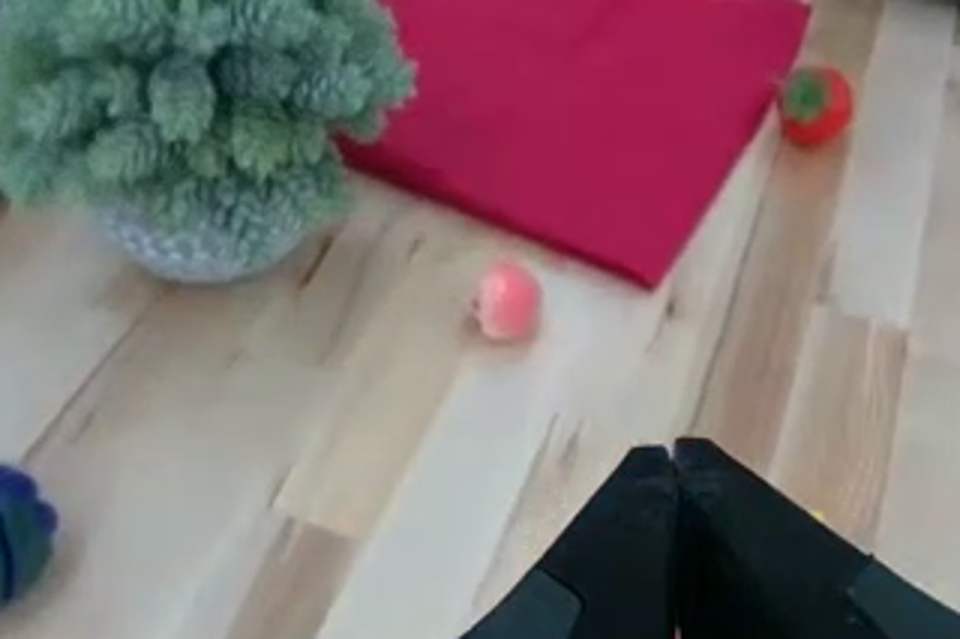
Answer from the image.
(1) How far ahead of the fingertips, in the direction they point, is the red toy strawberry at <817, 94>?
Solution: 0.404 m
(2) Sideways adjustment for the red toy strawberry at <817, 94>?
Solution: 0.110 m to the right
